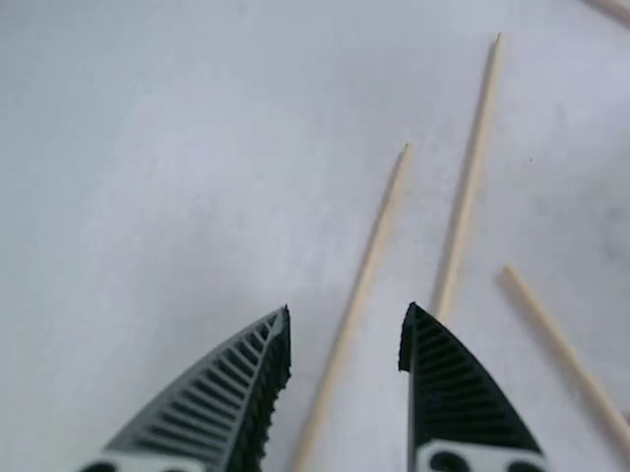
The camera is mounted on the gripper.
Q: Distance of the loose chopstick at (369, 256) from the lens?
A: Approximately 20.4cm
Q: Which one is more in the foreground, point (577, 194) or point (175, 274)?
A: Point (577, 194)
Q: Distance between point (462, 59) and the loose chopstick at (369, 256) please
A: Approximately 12.5cm
